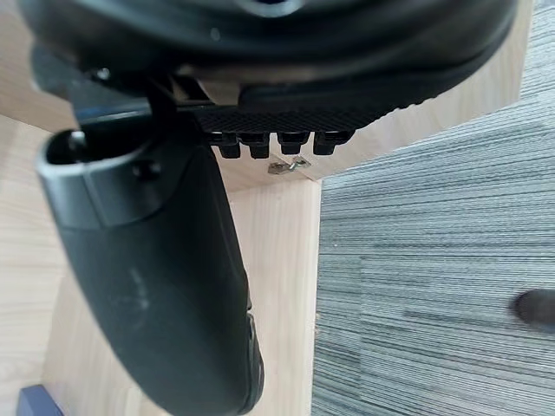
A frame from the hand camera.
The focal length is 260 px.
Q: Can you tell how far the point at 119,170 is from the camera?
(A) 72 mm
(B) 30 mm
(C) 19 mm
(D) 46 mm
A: (D) 46 mm
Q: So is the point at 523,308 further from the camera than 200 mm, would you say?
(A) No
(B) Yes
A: (B) Yes
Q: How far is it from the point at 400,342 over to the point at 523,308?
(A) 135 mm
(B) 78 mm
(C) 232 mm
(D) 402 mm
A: (C) 232 mm
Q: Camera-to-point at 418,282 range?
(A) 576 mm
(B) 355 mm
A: (A) 576 mm
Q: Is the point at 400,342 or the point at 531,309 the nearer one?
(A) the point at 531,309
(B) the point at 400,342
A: (A) the point at 531,309
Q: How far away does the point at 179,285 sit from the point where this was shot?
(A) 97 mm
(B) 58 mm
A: (B) 58 mm
